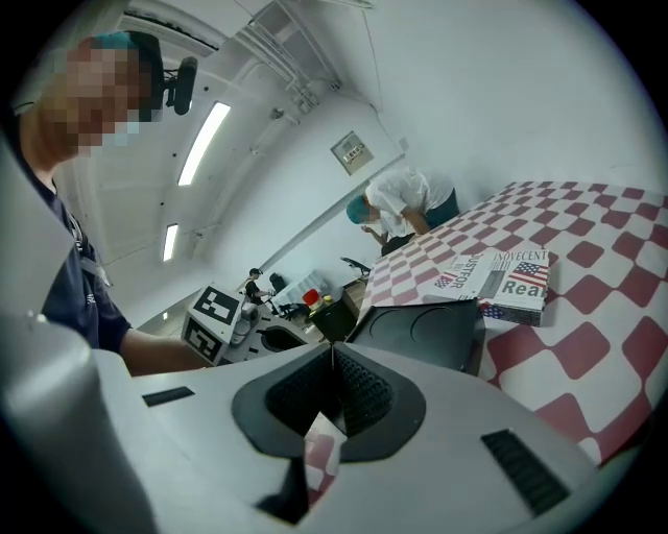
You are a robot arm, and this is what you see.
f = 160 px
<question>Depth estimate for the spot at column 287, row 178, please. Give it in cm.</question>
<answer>The scene depth at the spot at column 287, row 178 is 260 cm.</answer>
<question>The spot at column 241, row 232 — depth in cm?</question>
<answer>The spot at column 241, row 232 is at a depth of 335 cm.</answer>
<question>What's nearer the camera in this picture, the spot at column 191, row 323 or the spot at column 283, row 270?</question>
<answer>Between the spot at column 191, row 323 and the spot at column 283, row 270, the lens is nearest to the spot at column 191, row 323.</answer>
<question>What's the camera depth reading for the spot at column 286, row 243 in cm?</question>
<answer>Seen from the camera, the spot at column 286, row 243 lies at a depth of 314 cm.</answer>
